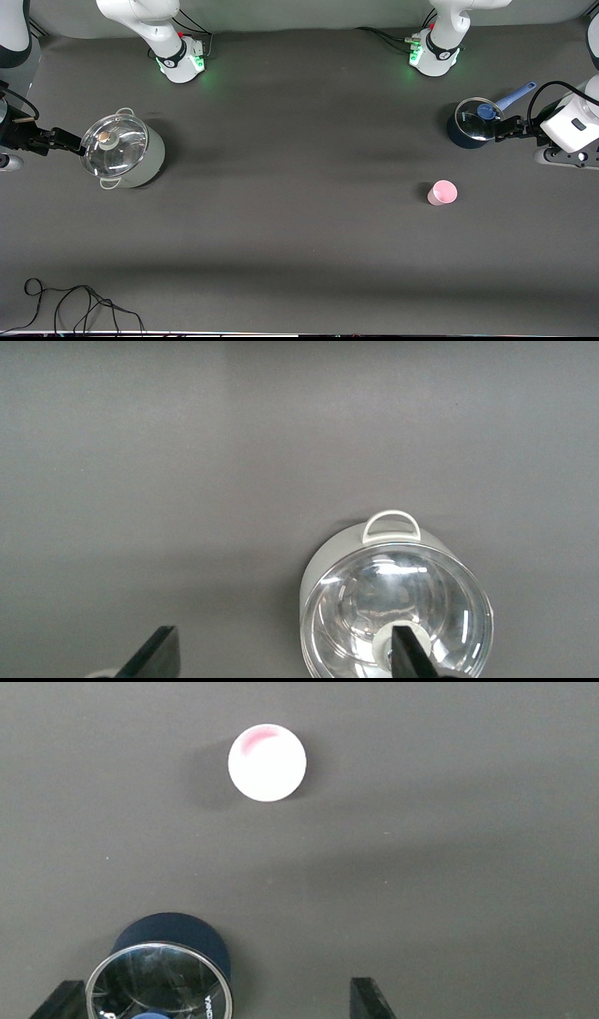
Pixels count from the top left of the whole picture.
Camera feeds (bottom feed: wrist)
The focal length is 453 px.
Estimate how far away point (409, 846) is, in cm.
55.6
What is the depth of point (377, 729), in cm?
51.3
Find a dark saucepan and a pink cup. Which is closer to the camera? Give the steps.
Dark saucepan: at (163, 1001), depth ≈ 52.8 cm
Pink cup: at (267, 763), depth ≈ 45.5 cm
Depths: 45.5 < 52.8
Answer: pink cup
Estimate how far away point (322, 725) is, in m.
0.51
